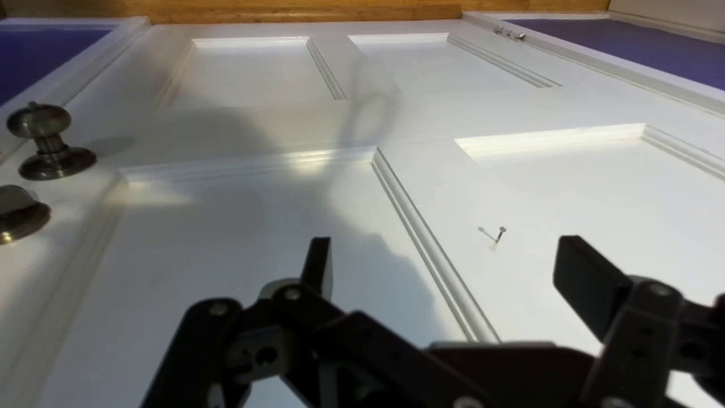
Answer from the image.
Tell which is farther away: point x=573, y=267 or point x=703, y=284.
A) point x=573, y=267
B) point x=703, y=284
B

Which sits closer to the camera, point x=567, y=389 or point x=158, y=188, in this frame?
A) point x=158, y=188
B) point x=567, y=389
B

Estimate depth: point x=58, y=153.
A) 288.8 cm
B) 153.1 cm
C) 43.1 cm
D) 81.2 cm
C

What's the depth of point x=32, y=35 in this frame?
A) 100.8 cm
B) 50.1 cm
A

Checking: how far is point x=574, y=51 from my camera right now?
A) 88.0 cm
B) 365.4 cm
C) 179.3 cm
A

